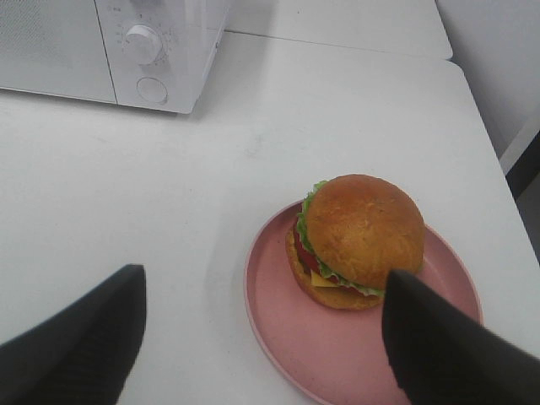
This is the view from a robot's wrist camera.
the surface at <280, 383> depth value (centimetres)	32.8
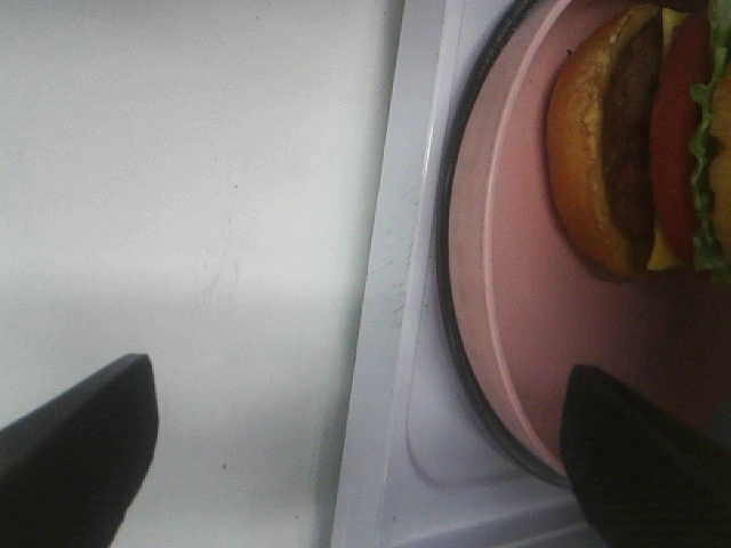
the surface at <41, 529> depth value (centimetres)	7.7
